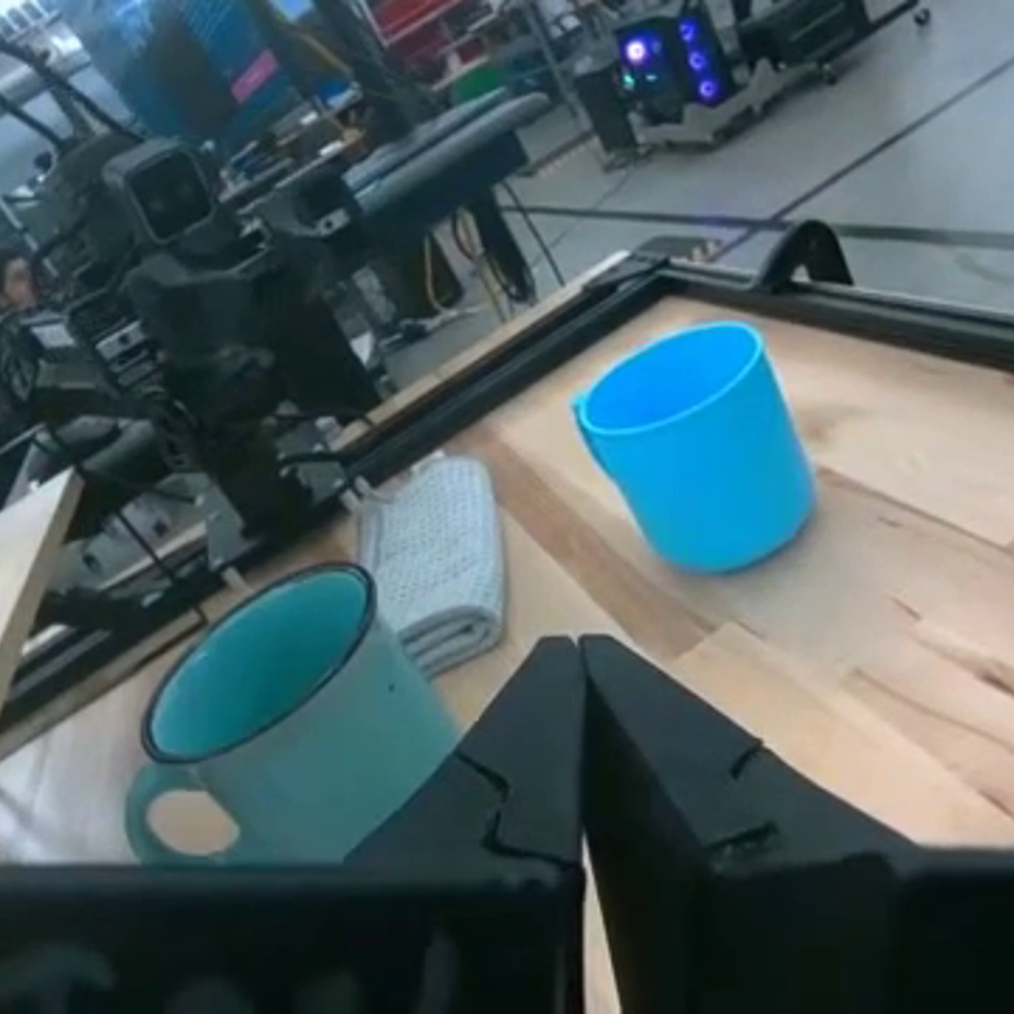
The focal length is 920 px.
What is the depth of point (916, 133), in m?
3.317
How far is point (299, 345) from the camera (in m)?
1.084
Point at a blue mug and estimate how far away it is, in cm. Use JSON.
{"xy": [708, 511], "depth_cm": 40.0}
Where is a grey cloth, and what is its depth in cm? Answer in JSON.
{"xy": [432, 530], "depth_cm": 56.6}
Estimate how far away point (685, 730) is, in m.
0.079
